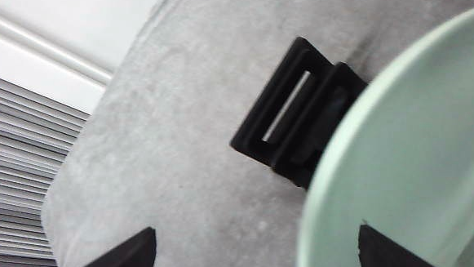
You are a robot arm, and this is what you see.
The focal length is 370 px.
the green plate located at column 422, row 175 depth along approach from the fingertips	5.3 cm.
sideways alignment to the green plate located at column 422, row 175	Right: 7.7 cm.
